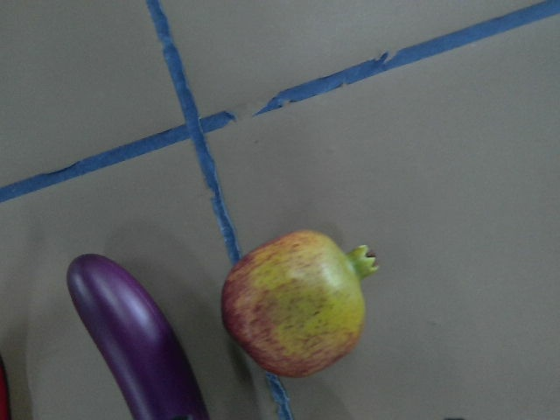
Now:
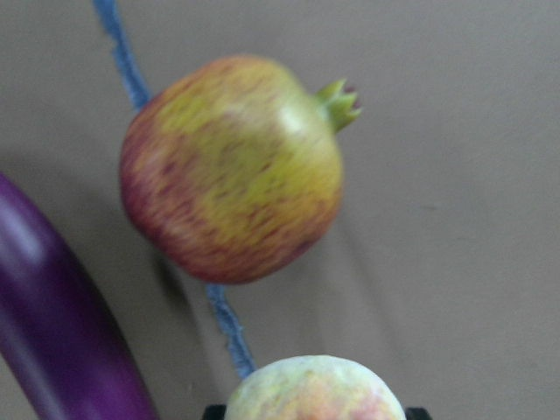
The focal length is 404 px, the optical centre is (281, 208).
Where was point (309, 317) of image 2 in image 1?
[338, 394]
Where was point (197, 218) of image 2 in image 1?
[272, 339]
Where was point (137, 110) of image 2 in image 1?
[226, 240]
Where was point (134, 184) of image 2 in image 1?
[234, 314]
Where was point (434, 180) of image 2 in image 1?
[434, 301]
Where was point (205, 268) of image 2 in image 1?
[273, 368]
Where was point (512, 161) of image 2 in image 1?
[493, 291]
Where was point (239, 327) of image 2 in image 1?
[286, 398]
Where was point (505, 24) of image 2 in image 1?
[489, 193]
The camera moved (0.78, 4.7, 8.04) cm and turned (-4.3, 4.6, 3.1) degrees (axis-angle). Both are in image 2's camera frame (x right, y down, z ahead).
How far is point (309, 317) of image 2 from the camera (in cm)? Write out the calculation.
Match in image 1: (338, 394)
Lens distortion: small
Without the rotation = (338, 394) rotated by (4.3, -4.6, -3.1) degrees = (313, 355)
Disparity in y = 355 - 317 = 38 px
Pixels from centre = 355 - 208 = 147 px
Depth = (focal length · move down - pixels from centre · move ahead) / disparity = (404 · 4.7 - 147 · 8.04) / 38 = (1898.8 - 1181.88) / 38 = 716.92 / 38 = 18.9 cm
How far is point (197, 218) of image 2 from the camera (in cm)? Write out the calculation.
Match in image 1: (272, 339)
Lens distortion: small
Without the rotation = (272, 339) rotated by (4.3, -4.6, -3.1) degrees = (246, 308)
Disparity in y = 308 - 218 = 90 px
Pixels from centre = 308 - 208 = 100 px
Depth = (focal length · move down - pixels from centre · move ahead) / disparity = (404 · 4.7 - 100 · 8.04) / 90 = (1898.8 - 804) / 90 = 1094.8 / 90 = 12.2 cm
